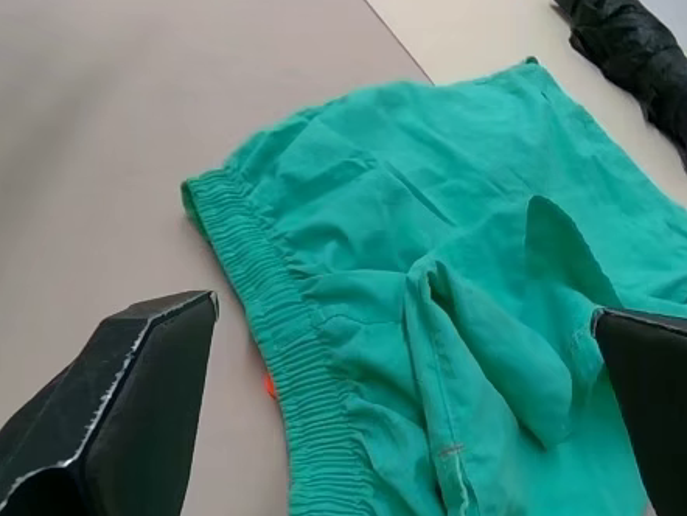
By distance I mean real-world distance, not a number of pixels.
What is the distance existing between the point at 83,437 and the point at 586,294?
0.282 m

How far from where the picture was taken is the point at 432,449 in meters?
0.217

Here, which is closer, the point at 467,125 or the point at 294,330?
the point at 294,330

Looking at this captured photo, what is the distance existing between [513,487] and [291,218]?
0.503 feet

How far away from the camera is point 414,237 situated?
30.7 centimetres

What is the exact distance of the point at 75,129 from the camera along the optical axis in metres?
0.316

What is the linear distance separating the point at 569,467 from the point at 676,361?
201mm

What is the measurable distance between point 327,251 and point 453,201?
10.1cm

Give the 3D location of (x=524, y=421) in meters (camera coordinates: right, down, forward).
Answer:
(0.077, 0.070, 0.257)

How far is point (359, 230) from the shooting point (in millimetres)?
291

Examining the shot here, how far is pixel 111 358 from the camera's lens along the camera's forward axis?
68 mm

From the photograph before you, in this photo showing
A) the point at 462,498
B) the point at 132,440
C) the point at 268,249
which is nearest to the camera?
the point at 132,440

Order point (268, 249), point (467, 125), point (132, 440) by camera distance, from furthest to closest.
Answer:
point (467, 125) → point (268, 249) → point (132, 440)

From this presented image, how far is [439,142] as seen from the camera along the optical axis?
0.372 meters

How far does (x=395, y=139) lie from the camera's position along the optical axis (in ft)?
1.214

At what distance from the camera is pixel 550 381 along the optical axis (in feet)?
0.821

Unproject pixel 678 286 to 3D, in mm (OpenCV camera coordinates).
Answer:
(201, 17, 359)

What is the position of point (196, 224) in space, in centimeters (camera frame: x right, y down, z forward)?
(-7.0, -1.6, 29.6)

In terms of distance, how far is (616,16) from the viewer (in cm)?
55.0

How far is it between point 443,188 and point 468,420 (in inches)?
6.34

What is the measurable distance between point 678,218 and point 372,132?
0.227 metres

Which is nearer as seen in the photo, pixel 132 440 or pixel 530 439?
pixel 132 440

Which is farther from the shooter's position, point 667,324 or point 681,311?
point 681,311
